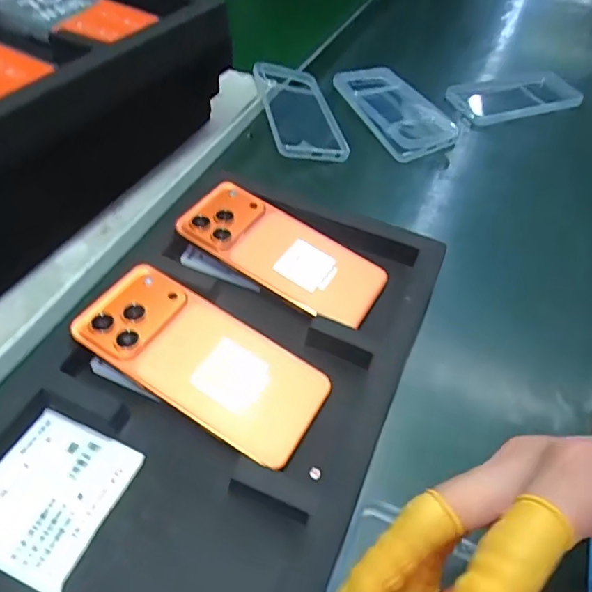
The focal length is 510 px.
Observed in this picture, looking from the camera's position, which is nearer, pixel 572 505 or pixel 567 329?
pixel 572 505

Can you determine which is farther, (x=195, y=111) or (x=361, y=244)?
(x=195, y=111)

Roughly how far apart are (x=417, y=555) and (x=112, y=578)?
0.171 metres

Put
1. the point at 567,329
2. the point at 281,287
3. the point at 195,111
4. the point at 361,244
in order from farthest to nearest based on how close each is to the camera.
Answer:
the point at 567,329 → the point at 195,111 → the point at 361,244 → the point at 281,287

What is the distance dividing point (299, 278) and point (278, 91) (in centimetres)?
30.7

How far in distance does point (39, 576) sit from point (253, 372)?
0.159 metres

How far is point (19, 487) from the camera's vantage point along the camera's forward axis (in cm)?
29.3

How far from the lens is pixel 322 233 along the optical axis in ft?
1.423

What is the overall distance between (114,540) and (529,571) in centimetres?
21.9

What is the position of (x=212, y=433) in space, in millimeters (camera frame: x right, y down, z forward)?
(-51, 84, 313)

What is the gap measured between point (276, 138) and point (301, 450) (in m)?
0.350

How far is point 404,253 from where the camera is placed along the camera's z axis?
429 millimetres

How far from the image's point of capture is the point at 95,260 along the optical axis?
1.331 feet

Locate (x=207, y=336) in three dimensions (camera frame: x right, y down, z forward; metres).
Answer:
(-0.060, 0.028, 0.347)

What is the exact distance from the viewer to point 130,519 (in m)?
0.292

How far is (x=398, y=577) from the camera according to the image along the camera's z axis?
7.54 inches

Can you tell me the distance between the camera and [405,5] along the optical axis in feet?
2.100

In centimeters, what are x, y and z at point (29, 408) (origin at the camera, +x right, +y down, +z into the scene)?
(-16.1, 6.8, 31.0)

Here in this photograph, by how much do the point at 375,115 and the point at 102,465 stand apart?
0.486 meters

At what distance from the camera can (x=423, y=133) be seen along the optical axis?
580mm

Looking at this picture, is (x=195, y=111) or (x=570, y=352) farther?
(x=570, y=352)

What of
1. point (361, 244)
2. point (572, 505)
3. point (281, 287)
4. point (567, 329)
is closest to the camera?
point (572, 505)

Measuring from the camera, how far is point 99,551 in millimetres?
278
